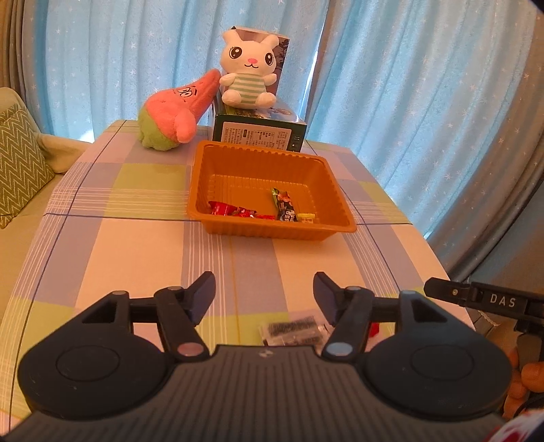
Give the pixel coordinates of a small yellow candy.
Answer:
[306, 217]

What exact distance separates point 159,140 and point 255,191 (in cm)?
25.5

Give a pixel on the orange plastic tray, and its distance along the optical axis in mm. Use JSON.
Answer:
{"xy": [326, 234], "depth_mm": 423}

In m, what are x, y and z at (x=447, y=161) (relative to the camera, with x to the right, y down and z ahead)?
(0.739, -0.218, 0.828)

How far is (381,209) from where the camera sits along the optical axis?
0.582 meters

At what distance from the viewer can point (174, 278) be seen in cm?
32.7

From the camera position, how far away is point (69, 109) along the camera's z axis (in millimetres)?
846

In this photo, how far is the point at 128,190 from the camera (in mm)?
432

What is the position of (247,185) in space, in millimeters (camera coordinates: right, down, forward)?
(-38, -61, 516)

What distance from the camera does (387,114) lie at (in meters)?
0.793

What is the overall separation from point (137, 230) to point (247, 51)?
0.405 m

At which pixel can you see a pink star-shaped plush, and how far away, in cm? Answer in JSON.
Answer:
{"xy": [177, 108], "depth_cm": 51.8}

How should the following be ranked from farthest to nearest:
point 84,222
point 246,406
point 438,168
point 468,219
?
point 468,219 > point 438,168 > point 84,222 > point 246,406

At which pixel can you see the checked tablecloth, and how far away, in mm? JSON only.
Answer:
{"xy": [135, 245], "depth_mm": 350}

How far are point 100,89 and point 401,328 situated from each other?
116.2 centimetres

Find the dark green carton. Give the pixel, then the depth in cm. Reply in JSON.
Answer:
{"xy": [258, 135], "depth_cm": 52.9}

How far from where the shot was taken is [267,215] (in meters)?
0.453

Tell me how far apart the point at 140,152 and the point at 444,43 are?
100.4 centimetres

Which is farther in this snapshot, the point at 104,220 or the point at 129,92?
the point at 129,92

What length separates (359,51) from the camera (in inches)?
26.93

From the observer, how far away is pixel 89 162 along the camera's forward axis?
1.526ft

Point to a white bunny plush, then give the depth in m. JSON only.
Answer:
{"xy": [248, 77], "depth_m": 0.471}

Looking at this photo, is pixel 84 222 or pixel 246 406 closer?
pixel 246 406
